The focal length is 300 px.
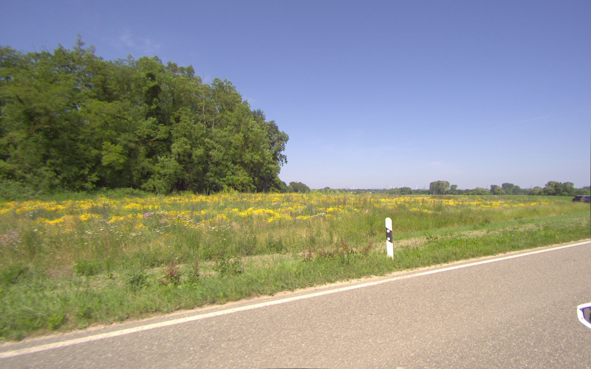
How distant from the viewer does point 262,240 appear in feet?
34.1

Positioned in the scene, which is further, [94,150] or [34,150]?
[34,150]

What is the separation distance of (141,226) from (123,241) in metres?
2.85

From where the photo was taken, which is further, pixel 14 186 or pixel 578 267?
pixel 14 186

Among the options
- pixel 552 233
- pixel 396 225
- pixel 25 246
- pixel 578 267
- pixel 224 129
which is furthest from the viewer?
pixel 224 129

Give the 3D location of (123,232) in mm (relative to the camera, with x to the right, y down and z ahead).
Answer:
(-5199, 1305, 9050)

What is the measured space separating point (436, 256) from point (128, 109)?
143 feet

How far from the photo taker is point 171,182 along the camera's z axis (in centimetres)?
4523

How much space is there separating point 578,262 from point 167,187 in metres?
49.7

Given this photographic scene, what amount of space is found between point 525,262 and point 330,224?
712 cm

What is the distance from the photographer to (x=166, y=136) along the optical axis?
45.8m

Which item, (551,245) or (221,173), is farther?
(221,173)

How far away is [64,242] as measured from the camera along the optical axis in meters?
8.42

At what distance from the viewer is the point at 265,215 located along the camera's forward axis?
1638 cm

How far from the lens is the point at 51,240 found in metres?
8.27

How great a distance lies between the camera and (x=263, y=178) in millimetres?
58692

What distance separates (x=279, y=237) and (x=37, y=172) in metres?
42.0

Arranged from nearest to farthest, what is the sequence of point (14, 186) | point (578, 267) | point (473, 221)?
point (578, 267)
point (473, 221)
point (14, 186)

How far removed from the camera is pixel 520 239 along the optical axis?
331 inches

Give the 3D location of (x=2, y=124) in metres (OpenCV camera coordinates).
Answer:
(-37.64, -7.68, 38.60)

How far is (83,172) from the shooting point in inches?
1433

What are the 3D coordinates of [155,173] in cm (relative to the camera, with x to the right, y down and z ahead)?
(-1947, -168, 4146)

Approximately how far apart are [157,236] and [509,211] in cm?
2680
